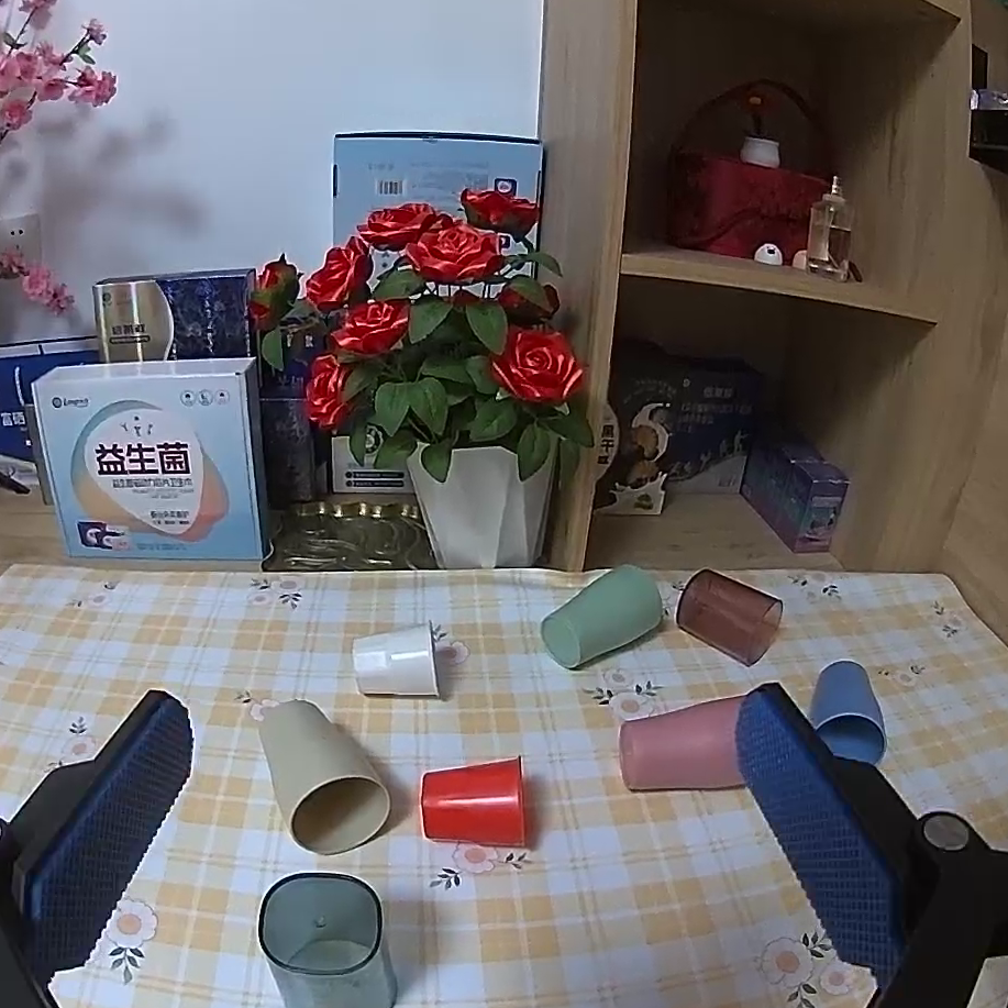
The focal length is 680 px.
Question: Of the statements the translucent grey-teal cup at pixel x=320, y=925 is nearer or the blue cup at pixel x=845, y=691 is nearer, regarding closeness to the lens, which one is an error?
Answer: The blue cup is nearer.

Question: Seen from the camera, does reaching the pink cup at pixel x=686, y=746 from its left put the hand between the translucent grey-teal cup at pixel x=320, y=925 and the pink cup at pixel x=686, y=746?
Answer: Yes.

Question: Suppose a fan blew on the pink cup at pixel x=686, y=746 from the side that faces away from the centre of the picture. Which way would it get pushed, left or right?
Answer: Left.

Question: In this photo, which edge of the blue cup at pixel x=845, y=691 faces toward the teal cup at pixel x=619, y=608: left or right?
Answer: Left.

Question: Which has fewer pixel columns between it and the image's right edge: the translucent grey-teal cup at pixel x=320, y=925 or the blue cup at pixel x=845, y=691?
Answer: The blue cup.

Question: Taking image rows numbered from the bottom, is the row of the translucent grey-teal cup at pixel x=320, y=925 minus the row of the teal cup at pixel x=619, y=608 positive or negative?
Answer: Negative.

